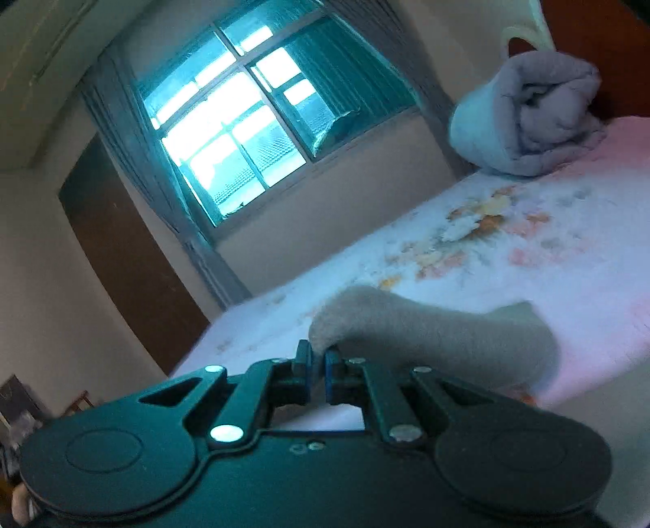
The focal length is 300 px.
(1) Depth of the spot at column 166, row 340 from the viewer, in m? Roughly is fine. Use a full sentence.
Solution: The spot at column 166, row 340 is at a depth of 2.28 metres.
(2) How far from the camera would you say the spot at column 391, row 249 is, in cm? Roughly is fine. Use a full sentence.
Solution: Relative to the camera, the spot at column 391, row 249 sits at a depth of 87 centimetres.
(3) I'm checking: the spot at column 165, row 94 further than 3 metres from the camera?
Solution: No.
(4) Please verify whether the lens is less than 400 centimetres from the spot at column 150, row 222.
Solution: Yes.
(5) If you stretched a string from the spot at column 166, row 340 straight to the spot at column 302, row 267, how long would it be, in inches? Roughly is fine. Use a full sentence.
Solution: The distance of the spot at column 166, row 340 from the spot at column 302, row 267 is about 54 inches.
